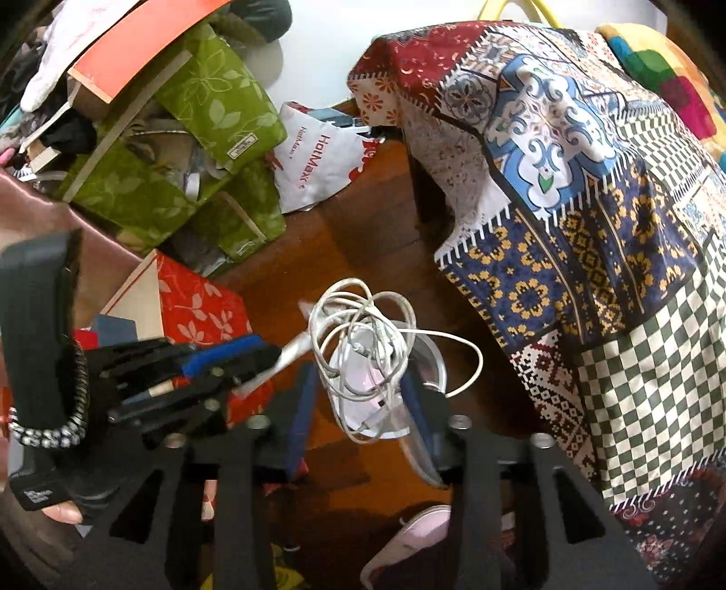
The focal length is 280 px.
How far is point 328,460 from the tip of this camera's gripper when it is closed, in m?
0.56

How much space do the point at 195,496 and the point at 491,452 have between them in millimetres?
83

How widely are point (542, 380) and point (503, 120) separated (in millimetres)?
260

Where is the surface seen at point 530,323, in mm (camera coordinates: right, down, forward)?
(176, 24, 240)

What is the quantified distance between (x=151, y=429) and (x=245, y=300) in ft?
2.40

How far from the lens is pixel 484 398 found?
1.703 feet

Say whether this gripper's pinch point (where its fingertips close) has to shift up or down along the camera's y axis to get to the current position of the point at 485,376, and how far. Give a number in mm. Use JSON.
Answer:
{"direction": "down", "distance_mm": 126}

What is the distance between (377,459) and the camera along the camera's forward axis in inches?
21.46

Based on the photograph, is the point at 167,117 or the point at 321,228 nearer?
the point at 167,117

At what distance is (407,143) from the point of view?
37.8cm

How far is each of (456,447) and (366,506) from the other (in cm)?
61.9

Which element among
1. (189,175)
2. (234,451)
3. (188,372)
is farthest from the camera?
(189,175)

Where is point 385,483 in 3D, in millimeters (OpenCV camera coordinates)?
(69, 406, 522)

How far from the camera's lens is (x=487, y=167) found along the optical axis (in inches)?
8.01

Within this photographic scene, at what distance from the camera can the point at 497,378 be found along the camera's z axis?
52.4 cm

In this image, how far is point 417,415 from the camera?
8.7cm

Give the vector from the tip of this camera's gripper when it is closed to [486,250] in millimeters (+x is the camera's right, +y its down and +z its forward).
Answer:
(117, -81, 100)

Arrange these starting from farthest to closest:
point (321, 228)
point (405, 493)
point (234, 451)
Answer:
point (321, 228) → point (405, 493) → point (234, 451)

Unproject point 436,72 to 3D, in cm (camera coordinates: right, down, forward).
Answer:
(9.1, -25.4, 22.6)

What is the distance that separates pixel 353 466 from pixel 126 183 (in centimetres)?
74.6

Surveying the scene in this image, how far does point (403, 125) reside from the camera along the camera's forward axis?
34.9cm

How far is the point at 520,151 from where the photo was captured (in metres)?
0.17

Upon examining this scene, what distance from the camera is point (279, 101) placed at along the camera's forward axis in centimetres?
74.9

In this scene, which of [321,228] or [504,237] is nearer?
[504,237]

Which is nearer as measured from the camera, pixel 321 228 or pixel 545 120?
pixel 545 120

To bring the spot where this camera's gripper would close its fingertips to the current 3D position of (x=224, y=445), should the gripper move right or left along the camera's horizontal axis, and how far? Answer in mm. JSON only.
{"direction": "left", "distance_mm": 40}

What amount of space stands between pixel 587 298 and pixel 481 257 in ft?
0.36
